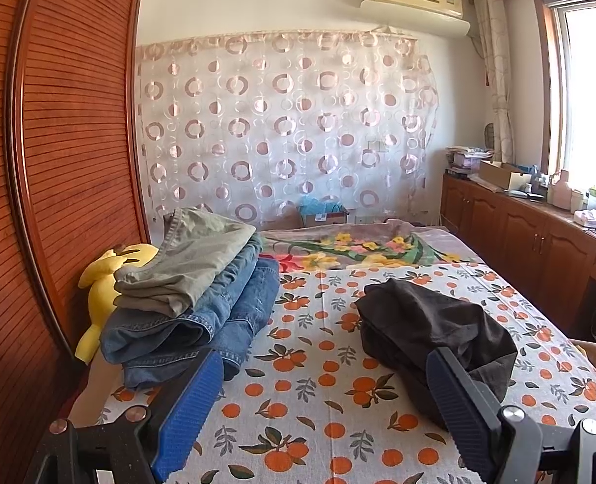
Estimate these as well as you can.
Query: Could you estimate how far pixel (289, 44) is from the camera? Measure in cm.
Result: 184.8 cm.
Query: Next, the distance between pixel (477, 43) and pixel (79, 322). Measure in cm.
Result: 304.0 cm.
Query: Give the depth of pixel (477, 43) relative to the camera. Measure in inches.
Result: 70.6 in.
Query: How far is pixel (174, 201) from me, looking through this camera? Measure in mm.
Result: 2146 mm.
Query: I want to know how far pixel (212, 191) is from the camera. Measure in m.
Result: 2.157 m.
